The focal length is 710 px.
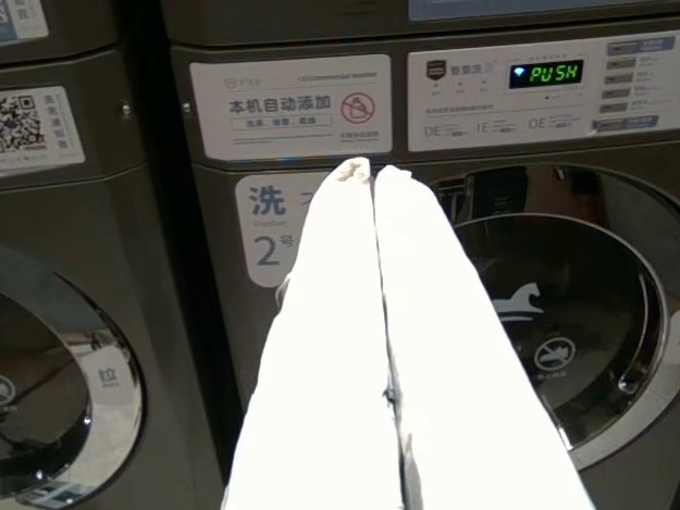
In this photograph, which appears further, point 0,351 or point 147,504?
point 147,504

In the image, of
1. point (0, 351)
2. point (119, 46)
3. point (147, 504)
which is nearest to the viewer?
point (119, 46)

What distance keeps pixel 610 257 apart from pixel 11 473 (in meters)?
0.878

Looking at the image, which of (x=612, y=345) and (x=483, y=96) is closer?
(x=483, y=96)

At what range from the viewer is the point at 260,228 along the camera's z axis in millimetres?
790

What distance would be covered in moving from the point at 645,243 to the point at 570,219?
103 mm

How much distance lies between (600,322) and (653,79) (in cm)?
33.0

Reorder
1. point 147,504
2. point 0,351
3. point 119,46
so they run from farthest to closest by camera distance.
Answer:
point 147,504
point 0,351
point 119,46

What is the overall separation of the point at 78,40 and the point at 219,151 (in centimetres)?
17.2

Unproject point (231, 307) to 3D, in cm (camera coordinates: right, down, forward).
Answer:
(-13.6, 6.3, 87.8)

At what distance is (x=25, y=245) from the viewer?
79.0 cm

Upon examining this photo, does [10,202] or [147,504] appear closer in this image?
[10,202]

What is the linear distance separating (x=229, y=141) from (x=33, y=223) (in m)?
0.246

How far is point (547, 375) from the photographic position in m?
0.959

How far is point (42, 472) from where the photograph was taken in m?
1.024

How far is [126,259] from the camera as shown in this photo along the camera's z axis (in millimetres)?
823

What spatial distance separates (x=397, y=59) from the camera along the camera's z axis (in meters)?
0.673

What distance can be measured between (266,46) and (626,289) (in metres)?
0.529

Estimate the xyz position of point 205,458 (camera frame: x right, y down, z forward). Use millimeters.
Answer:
(-205, 306, 1073)

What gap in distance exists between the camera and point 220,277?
2.798ft

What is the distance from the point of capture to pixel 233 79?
0.681m

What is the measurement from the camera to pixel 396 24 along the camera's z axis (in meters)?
0.652

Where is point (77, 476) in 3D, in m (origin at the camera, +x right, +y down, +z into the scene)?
(-0.383, 0.323, 1.026)
